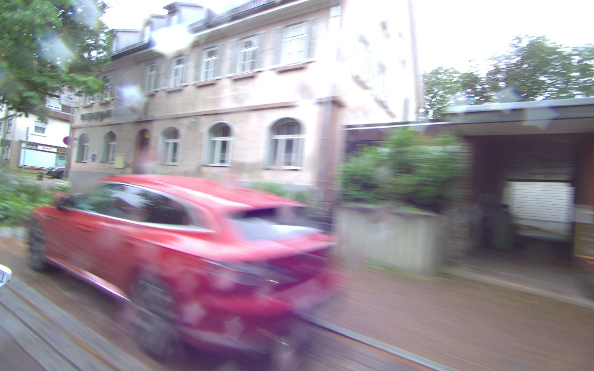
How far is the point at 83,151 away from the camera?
63.3 ft

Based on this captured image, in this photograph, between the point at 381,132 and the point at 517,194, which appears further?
the point at 517,194

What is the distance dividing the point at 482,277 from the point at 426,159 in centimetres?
286

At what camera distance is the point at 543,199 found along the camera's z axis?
48.5ft

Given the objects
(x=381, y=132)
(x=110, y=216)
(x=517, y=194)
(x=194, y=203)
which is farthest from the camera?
(x=517, y=194)

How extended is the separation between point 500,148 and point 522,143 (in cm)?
73

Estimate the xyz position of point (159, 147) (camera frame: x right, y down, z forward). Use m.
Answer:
(-6.53, -2.11, 14.40)

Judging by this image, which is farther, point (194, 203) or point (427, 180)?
point (427, 180)

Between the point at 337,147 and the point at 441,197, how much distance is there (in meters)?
3.80

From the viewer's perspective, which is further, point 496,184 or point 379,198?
point 496,184

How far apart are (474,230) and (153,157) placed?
13499 millimetres

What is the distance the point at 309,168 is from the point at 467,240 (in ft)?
16.0

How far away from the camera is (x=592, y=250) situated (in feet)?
19.2

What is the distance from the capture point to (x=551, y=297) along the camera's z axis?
5.53 meters

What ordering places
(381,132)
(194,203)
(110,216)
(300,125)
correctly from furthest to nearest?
(300,125)
(381,132)
(110,216)
(194,203)

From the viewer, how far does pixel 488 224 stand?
10.5 m

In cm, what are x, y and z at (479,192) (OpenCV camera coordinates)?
(512, -4, 866)

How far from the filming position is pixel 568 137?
6684 millimetres

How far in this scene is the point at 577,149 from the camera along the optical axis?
25.1 ft

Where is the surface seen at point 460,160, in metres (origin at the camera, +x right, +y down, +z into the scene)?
(3.78, -0.75, 7.14)

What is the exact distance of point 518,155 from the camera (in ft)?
29.4

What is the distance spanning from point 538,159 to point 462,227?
4.35 m

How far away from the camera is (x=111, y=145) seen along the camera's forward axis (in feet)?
57.7
